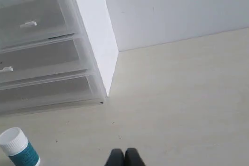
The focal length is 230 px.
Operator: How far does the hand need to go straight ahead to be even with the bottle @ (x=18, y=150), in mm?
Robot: Looks like 200 mm.
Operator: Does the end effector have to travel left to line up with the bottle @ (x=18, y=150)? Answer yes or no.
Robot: Yes.
